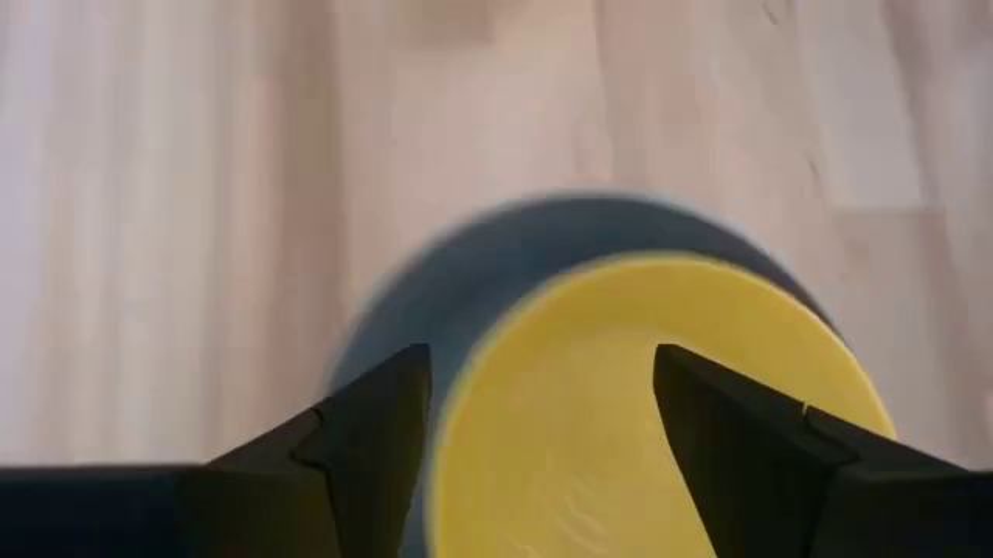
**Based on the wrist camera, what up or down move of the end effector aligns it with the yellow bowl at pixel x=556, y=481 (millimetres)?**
41 mm down.

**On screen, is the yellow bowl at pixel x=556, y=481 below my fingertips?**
Yes.

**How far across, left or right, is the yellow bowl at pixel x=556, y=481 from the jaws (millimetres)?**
5 mm right.

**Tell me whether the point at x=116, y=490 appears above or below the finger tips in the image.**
Below.

